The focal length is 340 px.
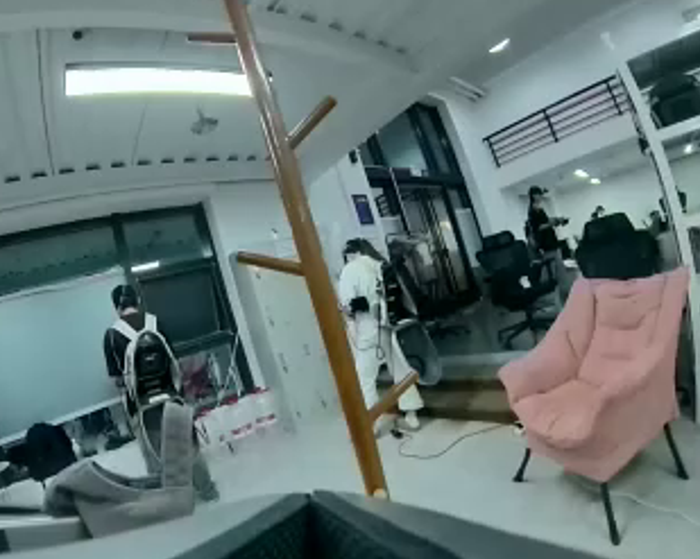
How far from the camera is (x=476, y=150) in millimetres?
6238

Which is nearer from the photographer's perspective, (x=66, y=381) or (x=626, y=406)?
(x=626, y=406)

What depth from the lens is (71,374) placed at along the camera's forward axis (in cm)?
223.5

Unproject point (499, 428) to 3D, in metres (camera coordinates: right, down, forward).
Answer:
(0.924, 0.881, 1.891)

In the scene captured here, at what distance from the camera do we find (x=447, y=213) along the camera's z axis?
18.586 ft

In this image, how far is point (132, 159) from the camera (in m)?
2.531

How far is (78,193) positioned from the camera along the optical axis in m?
2.273

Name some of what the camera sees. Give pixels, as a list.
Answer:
- cap (171, 449)
- rack (300, 263)

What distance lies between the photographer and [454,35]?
2.241 metres

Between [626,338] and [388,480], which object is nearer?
[626,338]

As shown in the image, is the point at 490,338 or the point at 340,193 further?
the point at 340,193

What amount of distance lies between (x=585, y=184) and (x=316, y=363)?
6.148m

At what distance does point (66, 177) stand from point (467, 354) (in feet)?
12.139

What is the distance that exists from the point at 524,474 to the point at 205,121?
2.635 metres

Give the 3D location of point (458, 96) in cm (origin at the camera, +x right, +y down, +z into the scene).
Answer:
(216.2, -362.7, 640.5)

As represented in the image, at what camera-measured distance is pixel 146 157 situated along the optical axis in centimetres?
259.8

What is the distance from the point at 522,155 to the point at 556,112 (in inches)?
38.41

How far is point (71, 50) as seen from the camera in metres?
1.308
